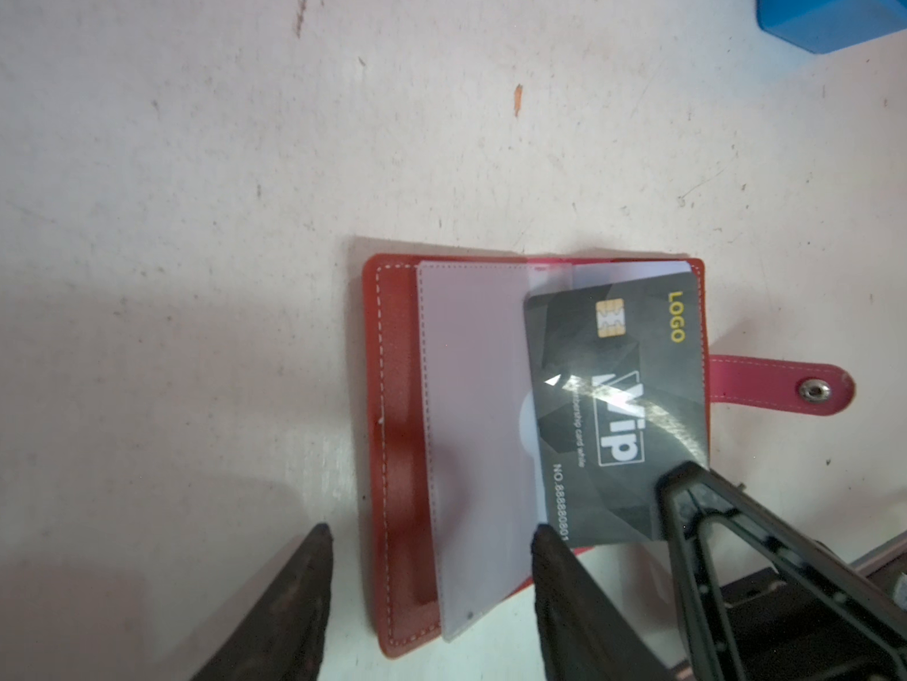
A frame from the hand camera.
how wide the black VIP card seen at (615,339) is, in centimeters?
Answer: Approx. 5.7 centimeters.
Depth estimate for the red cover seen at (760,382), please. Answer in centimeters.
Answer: Approx. 16.8 centimeters.
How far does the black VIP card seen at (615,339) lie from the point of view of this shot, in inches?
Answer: Approx. 4.8 inches.
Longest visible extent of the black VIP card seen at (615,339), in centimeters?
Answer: Approx. 8.2 centimeters.
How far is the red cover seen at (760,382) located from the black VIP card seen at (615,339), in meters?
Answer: Approx. 0.098 meters.
